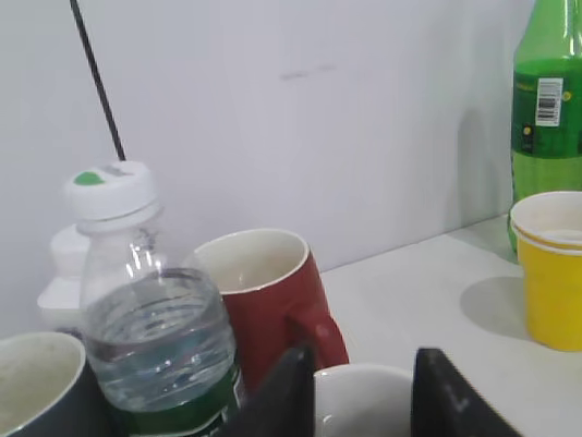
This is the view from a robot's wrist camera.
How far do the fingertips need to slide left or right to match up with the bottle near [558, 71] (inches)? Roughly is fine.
5 to the right

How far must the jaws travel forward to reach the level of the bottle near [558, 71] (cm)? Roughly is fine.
28

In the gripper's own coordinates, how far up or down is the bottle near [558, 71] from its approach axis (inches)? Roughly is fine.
2 up

